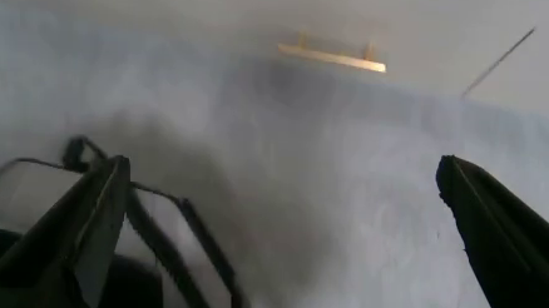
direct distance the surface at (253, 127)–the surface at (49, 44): 43.1 centimetres.
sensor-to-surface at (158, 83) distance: 74.6 centimetres.
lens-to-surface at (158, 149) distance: 76.3 centimetres.
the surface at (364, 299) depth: 69.6 centimetres.
